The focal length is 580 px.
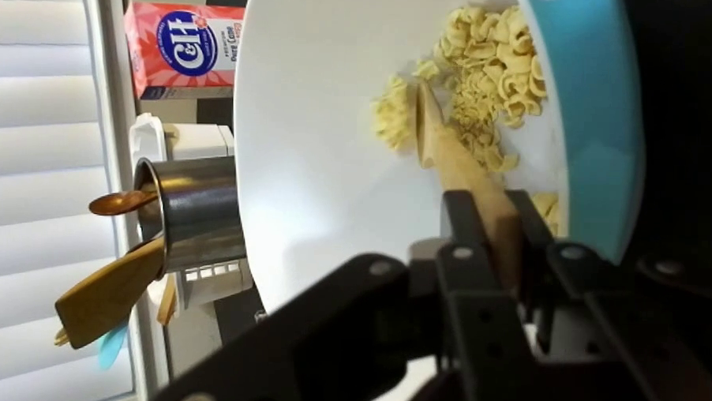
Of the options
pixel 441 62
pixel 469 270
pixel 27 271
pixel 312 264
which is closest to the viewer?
pixel 469 270

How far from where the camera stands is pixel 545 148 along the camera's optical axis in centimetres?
37.0

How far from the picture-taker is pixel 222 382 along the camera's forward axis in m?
0.092

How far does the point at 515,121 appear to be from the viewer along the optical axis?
384mm

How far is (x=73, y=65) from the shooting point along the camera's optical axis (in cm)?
101.5

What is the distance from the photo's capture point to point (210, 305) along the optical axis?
110.5 centimetres

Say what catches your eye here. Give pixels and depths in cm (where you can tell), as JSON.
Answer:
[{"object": "bowl", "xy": [335, 53], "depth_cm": 40.0}, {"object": "spoon", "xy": [433, 126]}]

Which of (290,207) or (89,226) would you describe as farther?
(89,226)

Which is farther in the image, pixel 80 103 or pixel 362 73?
pixel 80 103

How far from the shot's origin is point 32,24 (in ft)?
3.233

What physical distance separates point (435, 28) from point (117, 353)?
1.585 ft

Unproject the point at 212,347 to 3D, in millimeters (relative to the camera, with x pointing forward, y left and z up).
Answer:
(1112, 267, -275)

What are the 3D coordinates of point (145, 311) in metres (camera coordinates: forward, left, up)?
(1.043, 0.367, -0.194)

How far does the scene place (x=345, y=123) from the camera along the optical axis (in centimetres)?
43.0

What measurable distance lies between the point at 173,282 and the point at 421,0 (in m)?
0.613

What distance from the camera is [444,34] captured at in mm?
393

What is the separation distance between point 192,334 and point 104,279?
0.546 metres

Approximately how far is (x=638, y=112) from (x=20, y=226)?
103.0cm
